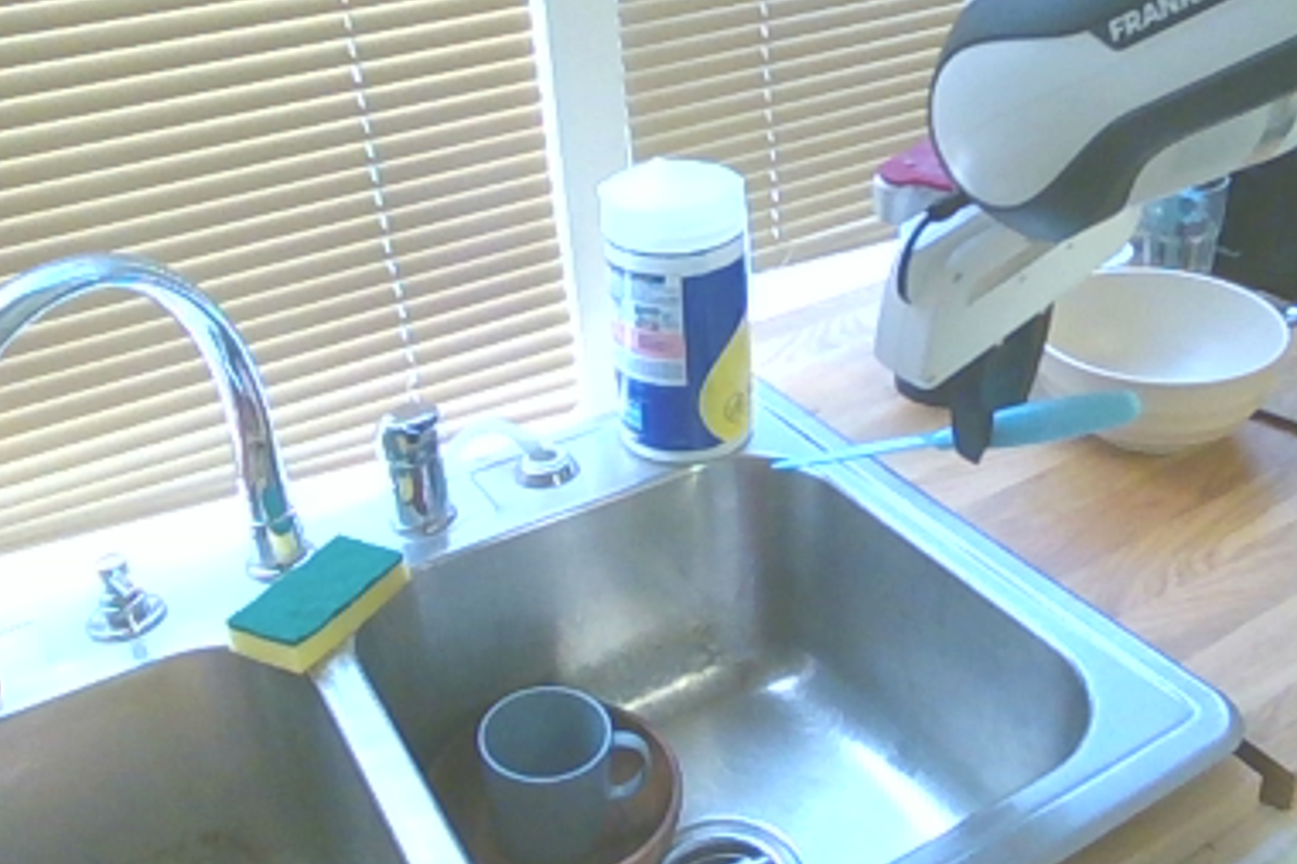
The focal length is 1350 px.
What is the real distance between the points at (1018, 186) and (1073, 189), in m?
0.022
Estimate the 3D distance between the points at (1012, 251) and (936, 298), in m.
0.064
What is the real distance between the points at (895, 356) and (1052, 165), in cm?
18.7
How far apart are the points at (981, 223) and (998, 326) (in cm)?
6.6
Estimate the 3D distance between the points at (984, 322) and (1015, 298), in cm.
2.6
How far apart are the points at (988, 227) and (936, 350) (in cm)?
6.5
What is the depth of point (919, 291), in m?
0.646
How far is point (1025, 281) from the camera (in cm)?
70.1
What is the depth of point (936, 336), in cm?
65.5
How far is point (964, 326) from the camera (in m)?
0.672
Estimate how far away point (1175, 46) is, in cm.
45.7
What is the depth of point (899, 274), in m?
0.641
